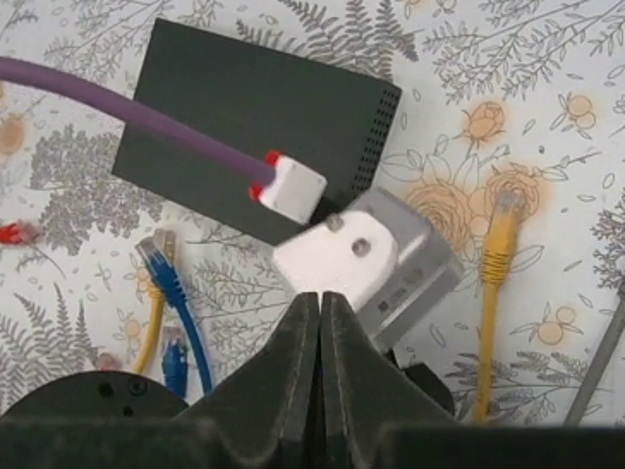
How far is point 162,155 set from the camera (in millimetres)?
396

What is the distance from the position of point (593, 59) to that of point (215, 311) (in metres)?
0.248

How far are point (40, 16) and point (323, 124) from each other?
26.9 cm

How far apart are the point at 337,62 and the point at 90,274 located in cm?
22.2

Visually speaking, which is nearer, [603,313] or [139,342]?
[603,313]

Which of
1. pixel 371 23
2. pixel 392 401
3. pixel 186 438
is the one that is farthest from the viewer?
pixel 371 23

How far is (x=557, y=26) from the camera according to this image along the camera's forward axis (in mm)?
315

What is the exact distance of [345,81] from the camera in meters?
0.340

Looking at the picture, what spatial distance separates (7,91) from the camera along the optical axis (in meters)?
0.504

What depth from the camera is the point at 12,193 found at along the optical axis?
1.633ft

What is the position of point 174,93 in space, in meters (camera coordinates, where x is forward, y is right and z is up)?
(0.393, -0.080, 0.082)

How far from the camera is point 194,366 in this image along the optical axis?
0.415 m

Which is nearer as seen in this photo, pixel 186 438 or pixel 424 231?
pixel 186 438

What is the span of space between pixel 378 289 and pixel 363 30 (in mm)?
206

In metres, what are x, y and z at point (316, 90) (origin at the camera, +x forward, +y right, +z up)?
(0.348, 0.002, 0.075)

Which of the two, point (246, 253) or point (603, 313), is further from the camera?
point (246, 253)

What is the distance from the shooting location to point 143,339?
434mm

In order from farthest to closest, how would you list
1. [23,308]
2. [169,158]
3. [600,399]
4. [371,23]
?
1. [23,308]
2. [169,158]
3. [371,23]
4. [600,399]

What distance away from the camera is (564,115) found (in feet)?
1.028

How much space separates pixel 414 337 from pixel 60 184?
0.276 metres

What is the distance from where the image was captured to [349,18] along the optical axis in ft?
1.208

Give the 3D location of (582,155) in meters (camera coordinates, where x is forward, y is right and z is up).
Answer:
(0.309, 0.125, 0.037)

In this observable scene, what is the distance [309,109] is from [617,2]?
0.154 metres
